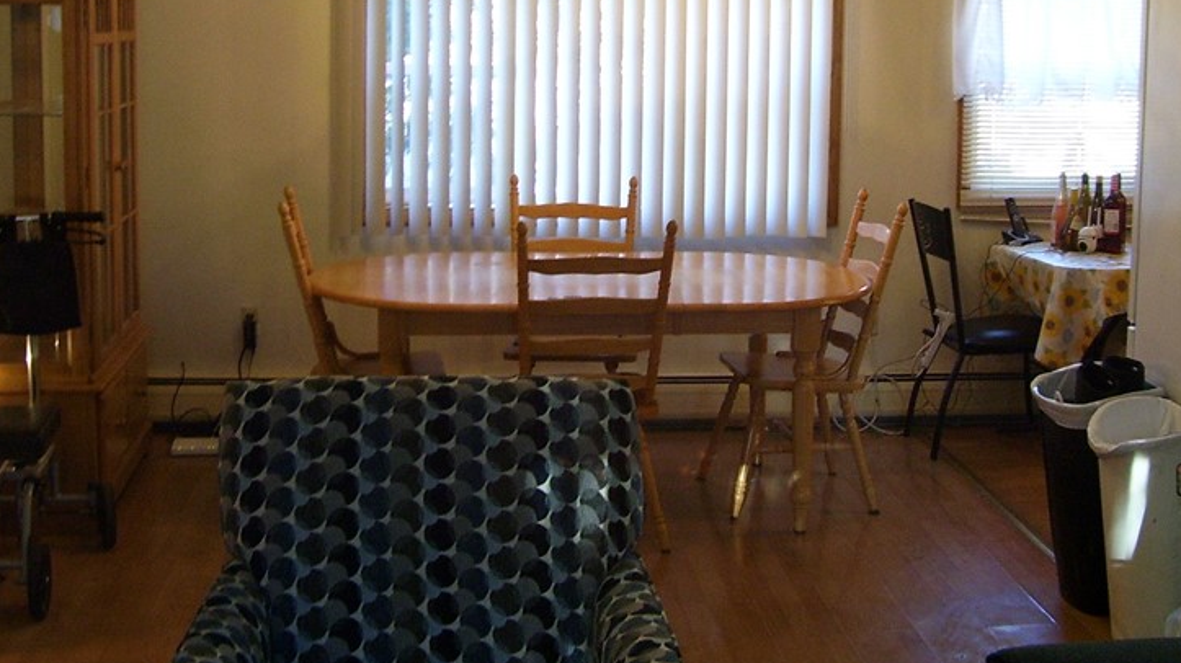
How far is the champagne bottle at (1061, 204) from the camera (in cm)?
637.1
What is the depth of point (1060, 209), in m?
6.33
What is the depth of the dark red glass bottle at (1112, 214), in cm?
628.6
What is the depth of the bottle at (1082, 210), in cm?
631.9
